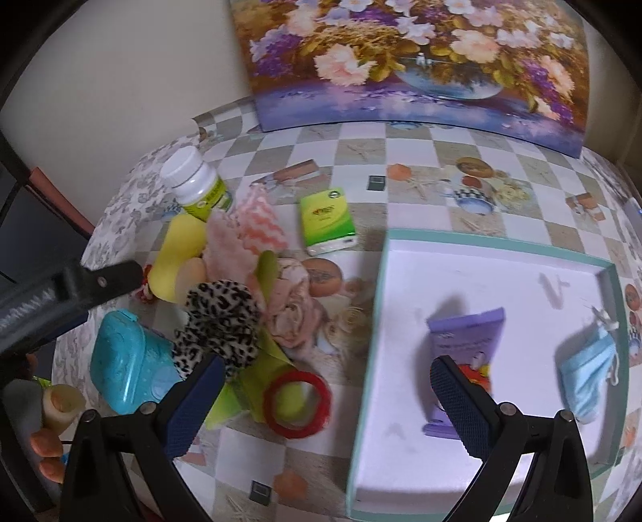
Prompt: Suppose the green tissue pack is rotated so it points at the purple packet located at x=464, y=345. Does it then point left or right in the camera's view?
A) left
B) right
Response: B

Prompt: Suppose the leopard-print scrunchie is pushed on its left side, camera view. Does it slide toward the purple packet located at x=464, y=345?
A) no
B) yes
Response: B

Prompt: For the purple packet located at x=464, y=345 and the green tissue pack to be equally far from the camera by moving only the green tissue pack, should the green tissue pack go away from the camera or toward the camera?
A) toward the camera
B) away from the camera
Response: A

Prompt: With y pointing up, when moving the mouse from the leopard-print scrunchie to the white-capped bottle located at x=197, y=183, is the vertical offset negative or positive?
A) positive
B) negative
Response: A

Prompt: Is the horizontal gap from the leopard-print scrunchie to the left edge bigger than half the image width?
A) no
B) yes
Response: A

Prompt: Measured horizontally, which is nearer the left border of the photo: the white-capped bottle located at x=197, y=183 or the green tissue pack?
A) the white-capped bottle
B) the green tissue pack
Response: A

